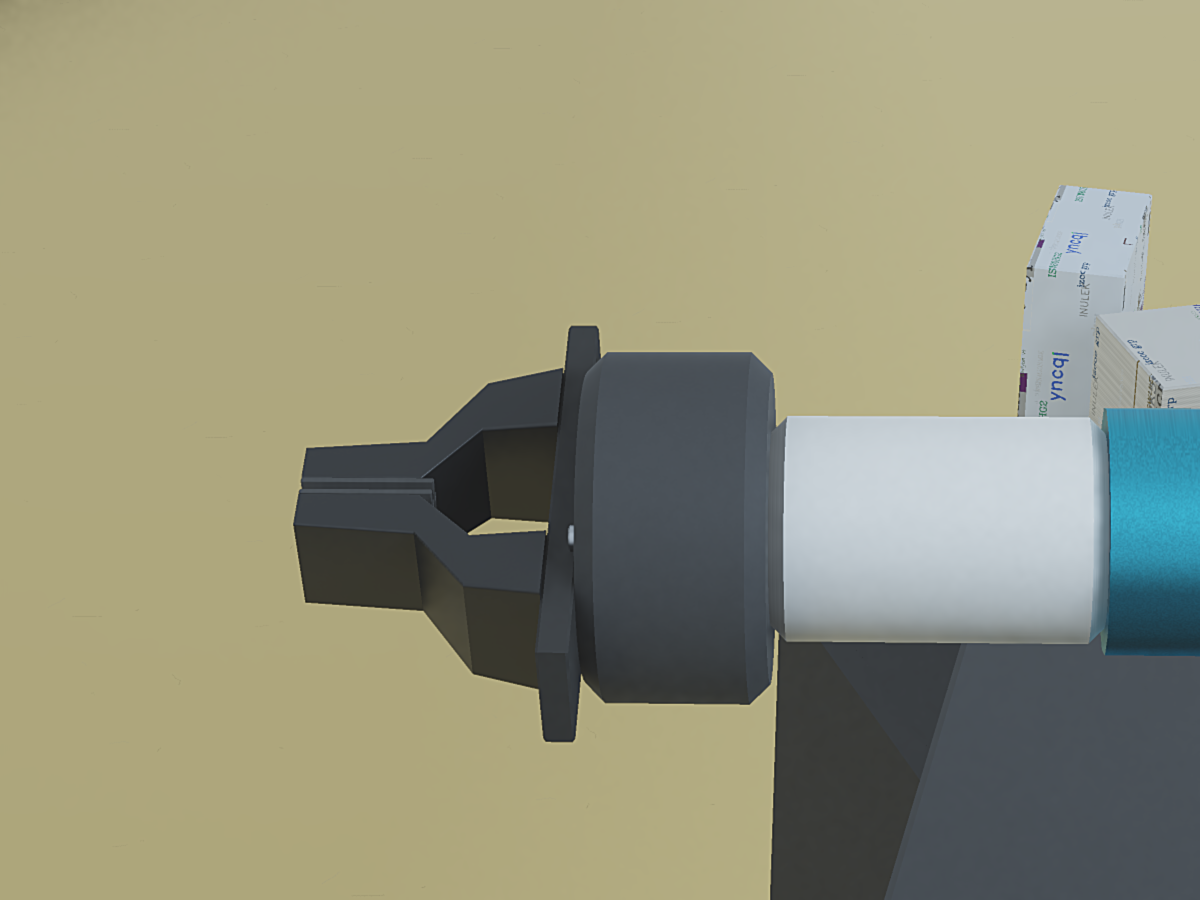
Would you say the point at (1025, 586) or the point at (887, 193) is farther from the camera? Use a full sentence.
Answer:
Of the point at (1025, 586) and the point at (887, 193), the one sitting further away is the point at (887, 193).
Would you say the point at (722, 108) or the point at (778, 417) is farther from the camera? Use a full sentence.
Answer:
Of the point at (722, 108) and the point at (778, 417), the one sitting further away is the point at (722, 108).
Would you say the point at (97, 468) or the point at (365, 540) is farther from the camera? Use a full sentence.
Answer:
Of the point at (97, 468) and the point at (365, 540), the one sitting further away is the point at (97, 468).
The point at (925, 635) — depth? [meters] Use a full sentence.
Answer:
The picture puts the point at (925, 635) at a depth of 0.69 m.
